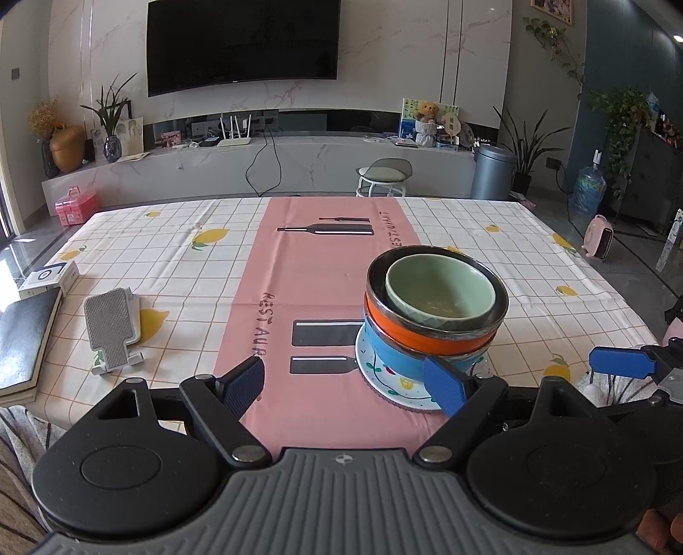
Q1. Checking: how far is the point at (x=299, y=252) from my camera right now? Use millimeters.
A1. 504 mm

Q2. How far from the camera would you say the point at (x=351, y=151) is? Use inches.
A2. 67.5 in

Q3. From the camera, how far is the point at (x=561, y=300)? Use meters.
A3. 0.437 m

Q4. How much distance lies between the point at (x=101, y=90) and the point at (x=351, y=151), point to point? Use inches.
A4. 71.6 in

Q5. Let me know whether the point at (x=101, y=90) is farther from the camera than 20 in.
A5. yes

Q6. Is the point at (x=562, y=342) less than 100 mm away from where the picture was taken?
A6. no

